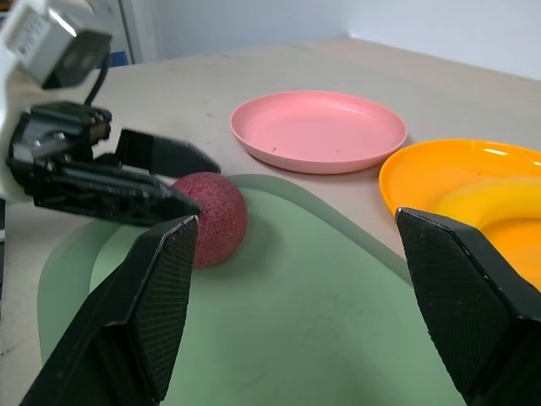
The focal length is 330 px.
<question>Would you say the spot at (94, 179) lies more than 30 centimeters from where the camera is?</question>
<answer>No</answer>
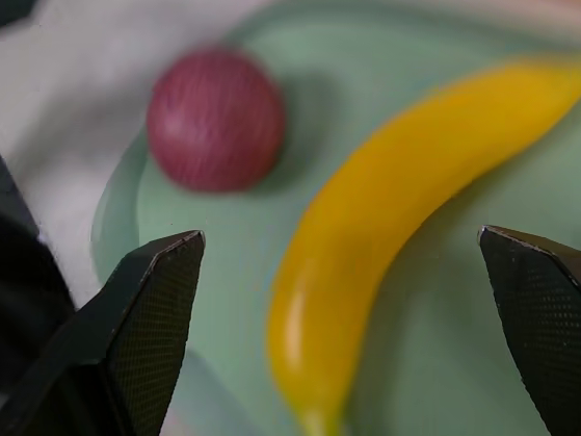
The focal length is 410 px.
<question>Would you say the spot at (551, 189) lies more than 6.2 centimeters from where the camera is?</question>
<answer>Yes</answer>
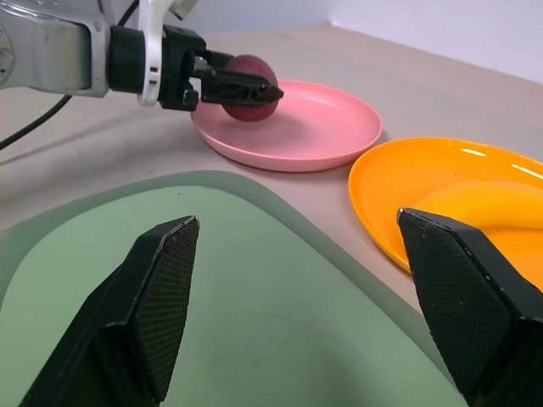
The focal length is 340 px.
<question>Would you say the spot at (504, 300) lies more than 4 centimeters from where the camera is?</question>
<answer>Yes</answer>
